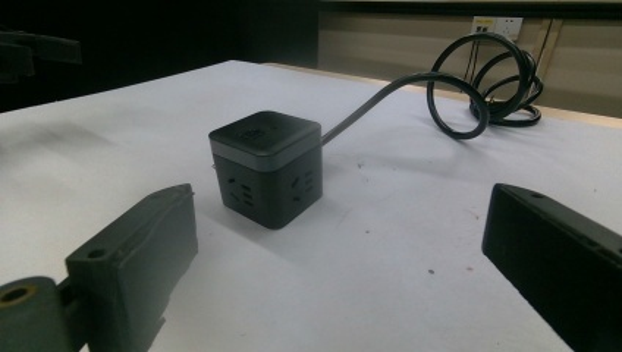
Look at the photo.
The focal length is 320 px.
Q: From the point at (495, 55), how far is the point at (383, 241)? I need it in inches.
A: Approx. 55.4 inches.
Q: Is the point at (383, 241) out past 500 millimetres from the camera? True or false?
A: False.
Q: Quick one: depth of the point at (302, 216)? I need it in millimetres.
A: Approx. 227 millimetres.
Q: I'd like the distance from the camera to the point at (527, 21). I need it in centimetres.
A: Approx. 119.2 centimetres.
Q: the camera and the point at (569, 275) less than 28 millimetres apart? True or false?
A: False.
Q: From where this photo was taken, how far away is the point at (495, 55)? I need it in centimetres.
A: Approx. 129.5 centimetres.
